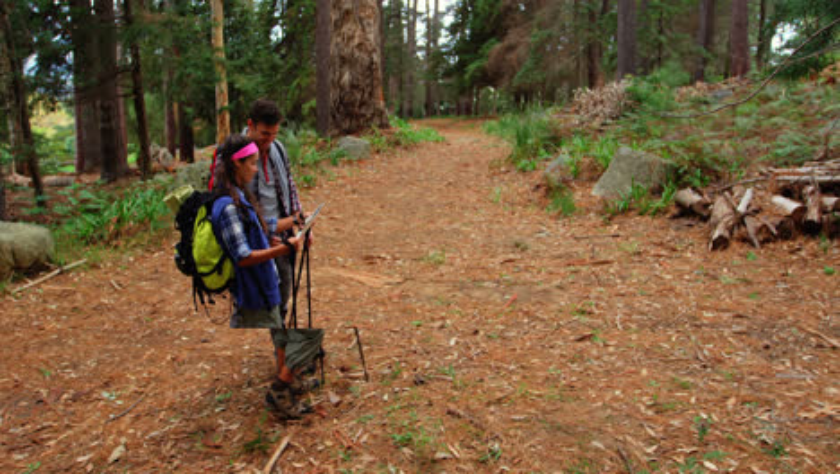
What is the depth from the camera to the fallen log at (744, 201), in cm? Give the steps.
Opposite edges: (752, 187), (739, 213)
Physical size parallel to the image plane ≈ 33.3 cm
Size in the image = √((752 − 739)² + (213 − 187)²) = 29 px
Focal length ≈ 530 px
Depth = focal length × physical size ÷ size in the image = 530 × 33.3 ÷ 29 = 608.6 cm
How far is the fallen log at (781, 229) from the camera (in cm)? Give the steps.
Opposite edges: (769, 231), (797, 231)
Physical size parallel to the image plane ≈ 30.3 cm
Size in the image = 797 − 769 = 28 px
Depth = focal length × physical size ÷ size in the image = 530 × 30.3 ÷ 28 = 573.5 cm
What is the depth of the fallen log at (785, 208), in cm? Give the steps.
Opposite edges: (770, 199), (805, 211)
Physical size parallel to the image plane ≈ 39.4 cm
Size in the image = √((805 − 770)² + (211 − 199)²) = 37 px
Depth = focal length × physical size ÷ size in the image = 530 × 39.4 ÷ 37 = 564.4 cm
